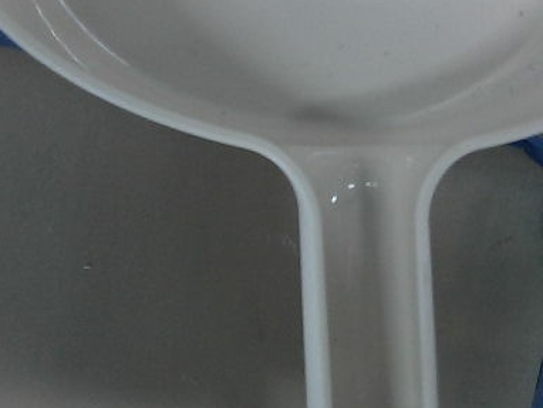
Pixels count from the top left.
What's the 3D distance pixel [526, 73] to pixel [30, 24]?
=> Roughly 0.143 m.
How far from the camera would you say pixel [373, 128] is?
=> Depth: 0.198 m.
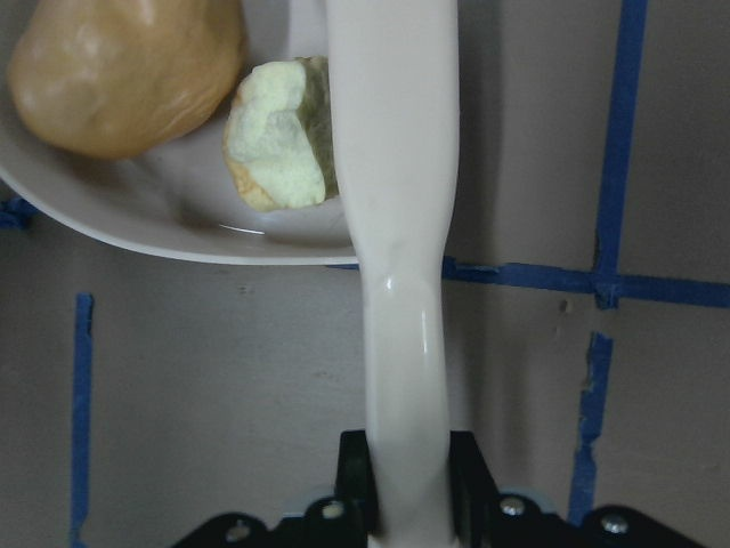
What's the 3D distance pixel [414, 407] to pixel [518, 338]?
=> Roughly 0.109 m.
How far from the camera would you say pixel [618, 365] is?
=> Depth: 0.235 m.
